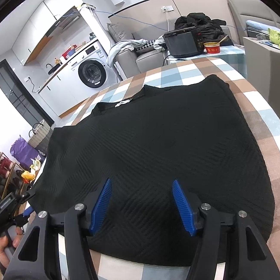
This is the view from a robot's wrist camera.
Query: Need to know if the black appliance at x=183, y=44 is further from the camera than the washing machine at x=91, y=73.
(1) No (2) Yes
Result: 1
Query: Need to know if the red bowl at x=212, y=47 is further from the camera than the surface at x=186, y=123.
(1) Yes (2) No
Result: 1
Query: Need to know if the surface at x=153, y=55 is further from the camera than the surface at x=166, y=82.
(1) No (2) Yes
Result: 2
